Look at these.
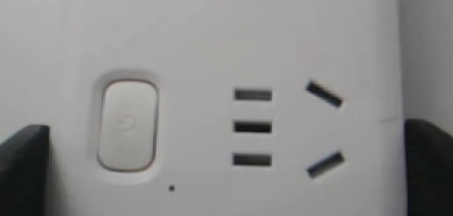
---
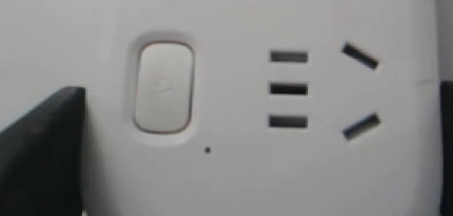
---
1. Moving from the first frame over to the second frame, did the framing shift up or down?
Down.
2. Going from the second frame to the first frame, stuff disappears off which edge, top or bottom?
Bottom.
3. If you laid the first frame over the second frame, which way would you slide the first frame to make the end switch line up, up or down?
Up.
